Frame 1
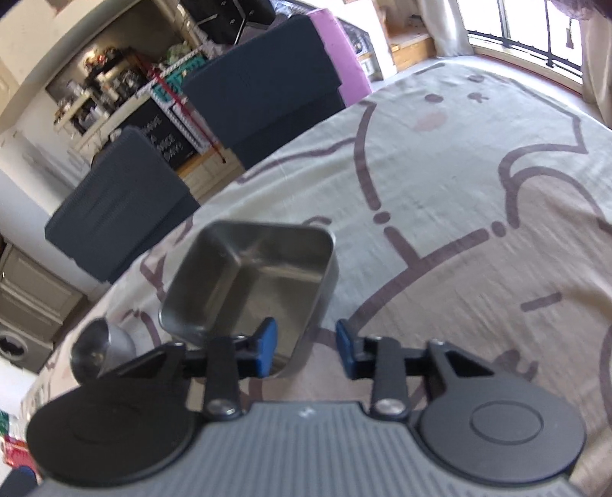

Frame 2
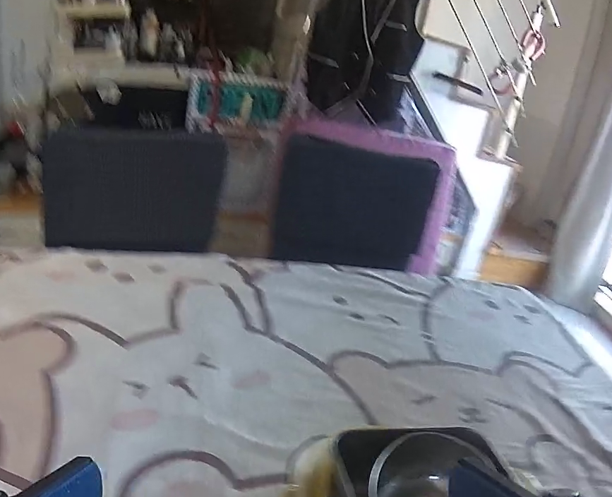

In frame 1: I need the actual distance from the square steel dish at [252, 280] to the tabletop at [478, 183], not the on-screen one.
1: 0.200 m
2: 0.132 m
1

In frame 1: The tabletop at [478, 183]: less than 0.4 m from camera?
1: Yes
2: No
1

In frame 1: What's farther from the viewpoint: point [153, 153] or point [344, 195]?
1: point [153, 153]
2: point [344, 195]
1

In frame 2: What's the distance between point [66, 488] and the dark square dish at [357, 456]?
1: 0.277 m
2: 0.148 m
1

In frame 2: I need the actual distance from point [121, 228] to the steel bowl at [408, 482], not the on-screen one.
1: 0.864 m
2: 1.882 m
1

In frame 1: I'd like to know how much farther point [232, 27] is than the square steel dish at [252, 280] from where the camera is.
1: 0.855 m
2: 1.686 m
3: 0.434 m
1

